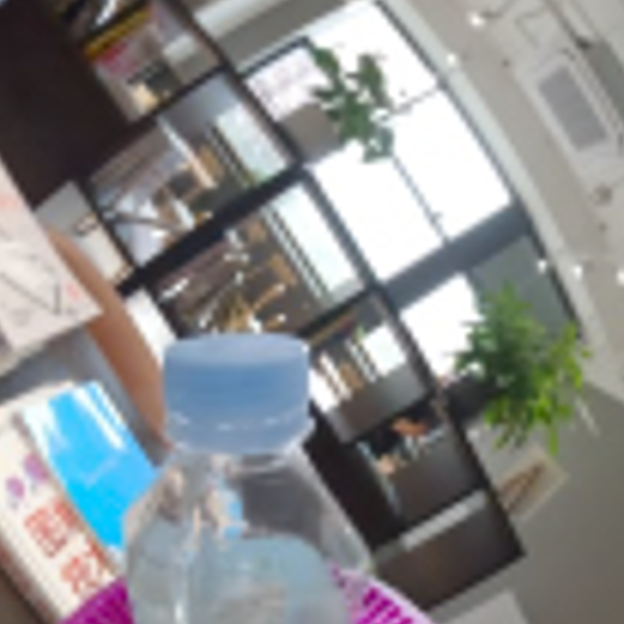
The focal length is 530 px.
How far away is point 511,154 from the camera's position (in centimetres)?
548.1

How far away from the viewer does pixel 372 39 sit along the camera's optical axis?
18.881 ft

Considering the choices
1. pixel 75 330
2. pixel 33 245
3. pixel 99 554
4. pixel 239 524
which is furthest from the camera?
pixel 75 330

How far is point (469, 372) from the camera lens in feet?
5.798

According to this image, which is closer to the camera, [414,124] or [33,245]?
[33,245]

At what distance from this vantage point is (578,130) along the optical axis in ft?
10.415

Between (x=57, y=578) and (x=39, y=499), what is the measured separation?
0.220ft

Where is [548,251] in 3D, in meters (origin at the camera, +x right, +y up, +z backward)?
(2.873, 0.769, -5.943)

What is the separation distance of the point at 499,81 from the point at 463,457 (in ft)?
16.268

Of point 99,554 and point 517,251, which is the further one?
point 517,251

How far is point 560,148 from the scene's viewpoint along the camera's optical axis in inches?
211.00

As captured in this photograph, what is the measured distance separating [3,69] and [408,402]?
167.1 cm

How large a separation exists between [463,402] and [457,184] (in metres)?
4.795

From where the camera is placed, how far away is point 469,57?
523.5 centimetres

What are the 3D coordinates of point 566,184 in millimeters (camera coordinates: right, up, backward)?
(2925, 1478, -5420)

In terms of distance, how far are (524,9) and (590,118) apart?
2094 millimetres

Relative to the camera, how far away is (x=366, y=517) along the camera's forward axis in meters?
1.615

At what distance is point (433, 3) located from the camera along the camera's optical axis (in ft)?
16.933

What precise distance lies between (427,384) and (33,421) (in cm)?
134.4

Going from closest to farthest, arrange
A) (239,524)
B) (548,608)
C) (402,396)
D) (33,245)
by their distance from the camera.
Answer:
1. (239,524)
2. (33,245)
3. (402,396)
4. (548,608)

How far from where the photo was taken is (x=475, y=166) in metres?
5.920

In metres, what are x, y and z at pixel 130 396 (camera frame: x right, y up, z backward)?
(-0.247, -0.114, -0.689)

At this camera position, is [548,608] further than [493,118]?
No
